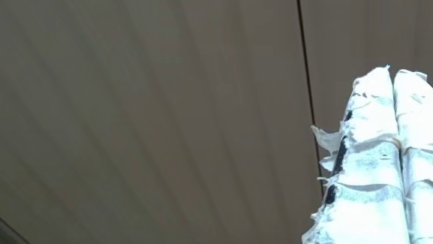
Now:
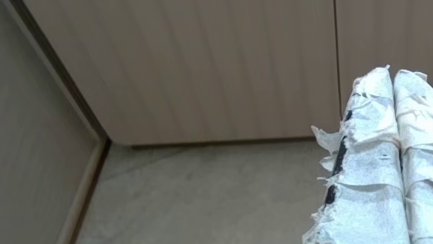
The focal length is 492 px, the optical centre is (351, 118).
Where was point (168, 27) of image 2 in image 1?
[103, 155]
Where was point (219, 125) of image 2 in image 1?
[181, 242]
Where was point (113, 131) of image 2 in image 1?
out of view
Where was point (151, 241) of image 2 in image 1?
out of view
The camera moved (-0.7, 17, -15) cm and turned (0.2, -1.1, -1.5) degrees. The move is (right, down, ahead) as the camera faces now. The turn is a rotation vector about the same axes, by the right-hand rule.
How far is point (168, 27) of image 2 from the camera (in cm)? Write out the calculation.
Same point in image 1: (103, 155)
Lens distortion: small
With the camera's turn undone = (103, 155) rotated by (-0.2, 1.1, 1.5) degrees = (114, 150)
Disparity in y = 150 - 27 = 123 px
Pixels from centre = 150 - 118 = 32 px
Depth = (focal length · move down - pixels from centre · move ahead) / disparity = (492 · 17 - 32 · (-15)) / 123 = (8364 - (-480)) / 123 = 8844 / 123 = 71.9 cm
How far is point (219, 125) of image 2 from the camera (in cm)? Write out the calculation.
Same point in image 1: (181, 242)
Lens distortion: small
With the camera's turn undone = (181, 242) rotated by (-0.2, 1.1, 1.5) degrees = (188, 239)
Disparity in y = 239 - 125 = 114 px
Pixels from centre = 239 - 118 = 121 px
Depth = (focal length · move down - pixels from centre · move ahead) / disparity = (492 · 17 - 121 · (-15)) / 114 = (8364 - (-1815)) / 114 = 10179 / 114 = 89.3 cm
